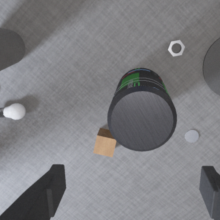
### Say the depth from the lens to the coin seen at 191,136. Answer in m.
0.364

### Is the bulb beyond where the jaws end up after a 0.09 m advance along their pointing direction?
Yes

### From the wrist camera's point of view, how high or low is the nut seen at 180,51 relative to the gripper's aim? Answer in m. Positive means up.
0.058

